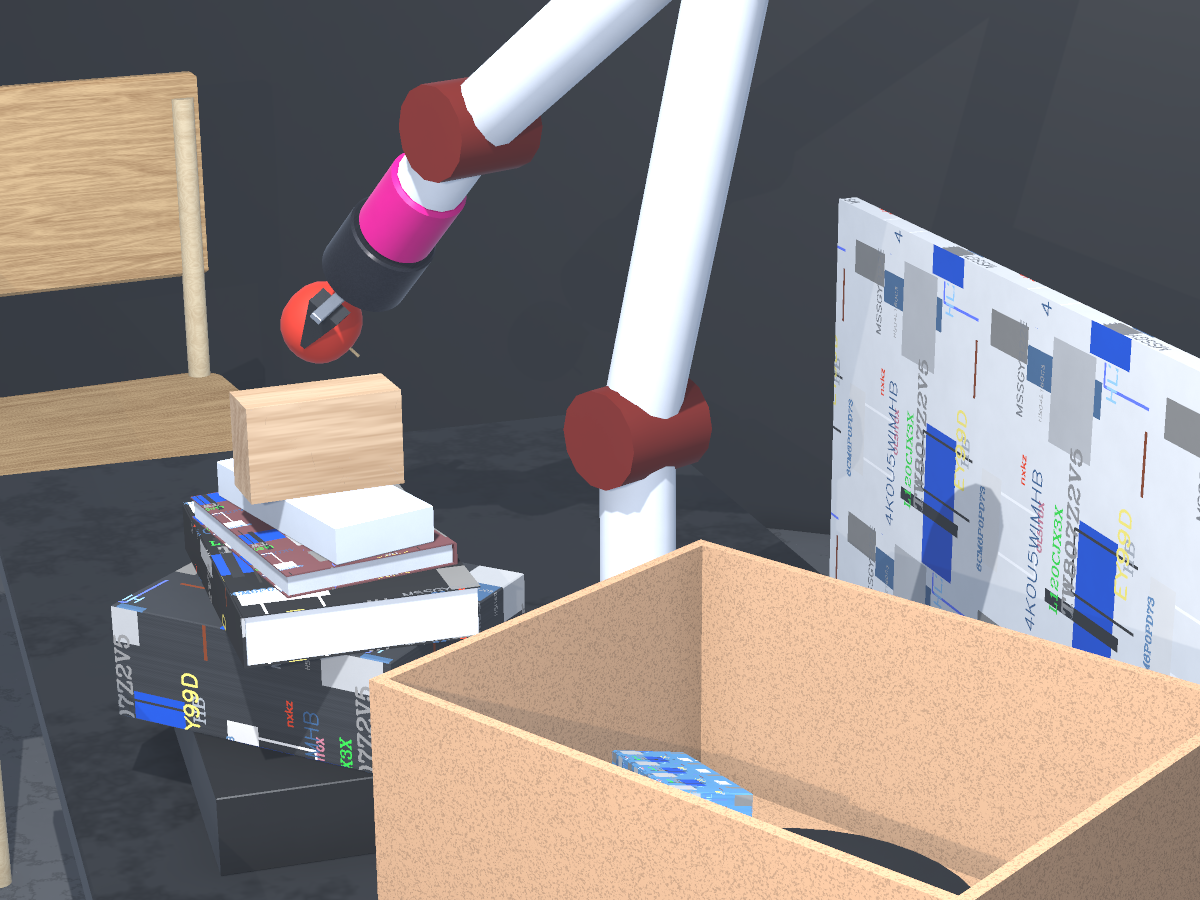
range point (299, 543) to the block at pixel (317, 438)	0.07 metres
far object point (589, 215) vs the block at pixel (317, 438)	point (589, 215)
depth to point (883, 586)	2.42 metres
farther object (point (299, 543) | point (423, 81))	point (423, 81)
point (600, 369) range from camera	3.82 metres
point (822, 770) vs point (1120, 49) nearer	point (822, 770)
